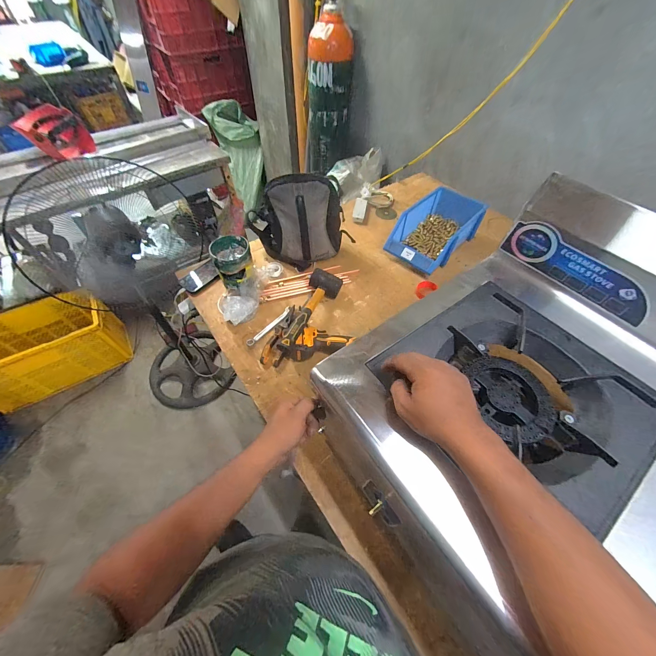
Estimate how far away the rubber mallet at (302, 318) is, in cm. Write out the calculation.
Edges: (328, 272), (289, 351)
Real span ~ 24.7 cm
Span in the image = sqrt((328 - 289)**2 + (351 - 272)**2) = 88 px
Focal length ~ 280 px
Distance = focal length * real span / span in the image = 280 * 24.7 / 88 = 78.6 cm
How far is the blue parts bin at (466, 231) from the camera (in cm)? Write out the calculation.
Edges: (459, 193), (410, 267)
Real span ~ 31.9 cm
Span in the image = sqrt((459 - 410)**2 + (267 - 193)**2) = 89 px
Distance = focal length * real span / span in the image = 280 * 31.9 / 89 = 100.4 cm
